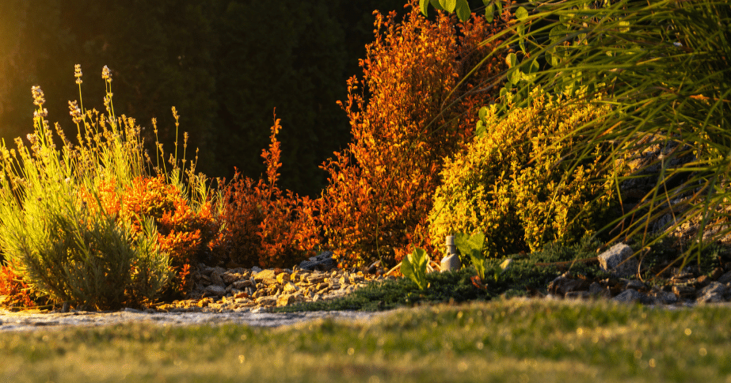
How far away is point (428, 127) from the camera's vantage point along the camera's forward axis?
7.11 meters

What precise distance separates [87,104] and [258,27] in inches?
117

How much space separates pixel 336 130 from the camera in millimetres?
14034

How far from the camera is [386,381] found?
2096 mm

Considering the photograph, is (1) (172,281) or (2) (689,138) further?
(1) (172,281)

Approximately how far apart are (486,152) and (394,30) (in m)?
2.29

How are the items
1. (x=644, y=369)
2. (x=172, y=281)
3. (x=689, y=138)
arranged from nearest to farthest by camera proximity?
(x=644, y=369) → (x=689, y=138) → (x=172, y=281)

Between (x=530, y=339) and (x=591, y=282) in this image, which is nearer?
(x=530, y=339)

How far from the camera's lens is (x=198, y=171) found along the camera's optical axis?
12.1 m

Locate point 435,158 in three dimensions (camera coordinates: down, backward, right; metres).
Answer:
(-0.27, -7.27, 0.59)

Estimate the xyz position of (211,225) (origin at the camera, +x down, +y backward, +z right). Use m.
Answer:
(0.27, -7.03, -1.22)

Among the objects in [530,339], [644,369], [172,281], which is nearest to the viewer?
[644,369]

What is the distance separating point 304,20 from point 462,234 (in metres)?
8.64

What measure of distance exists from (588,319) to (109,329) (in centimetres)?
167

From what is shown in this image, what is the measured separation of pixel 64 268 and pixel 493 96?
4006mm

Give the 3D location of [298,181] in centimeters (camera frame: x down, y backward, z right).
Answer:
(-15, -1331, -102)

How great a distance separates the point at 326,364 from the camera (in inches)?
91.5

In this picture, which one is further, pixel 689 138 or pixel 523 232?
pixel 523 232

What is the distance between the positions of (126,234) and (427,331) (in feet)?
9.53

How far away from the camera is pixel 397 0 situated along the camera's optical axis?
14273 mm

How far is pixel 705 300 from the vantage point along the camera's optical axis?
390cm

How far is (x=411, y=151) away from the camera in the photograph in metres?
7.14

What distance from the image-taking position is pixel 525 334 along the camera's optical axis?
9.13ft
